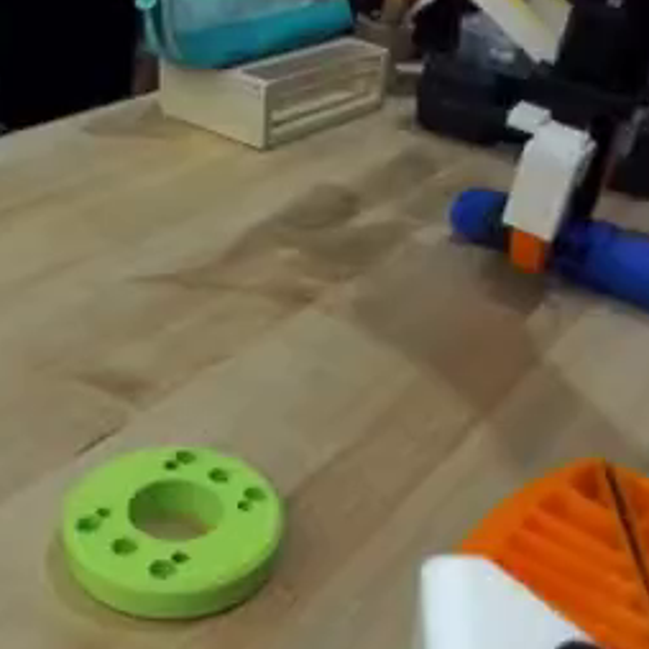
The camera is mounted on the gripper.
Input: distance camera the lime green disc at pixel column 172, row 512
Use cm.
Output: Approx. 40.0 cm.
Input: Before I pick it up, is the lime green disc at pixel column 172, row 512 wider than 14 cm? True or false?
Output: False.
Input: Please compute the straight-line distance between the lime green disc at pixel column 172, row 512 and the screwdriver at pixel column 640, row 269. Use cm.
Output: Approx. 36.3 cm.
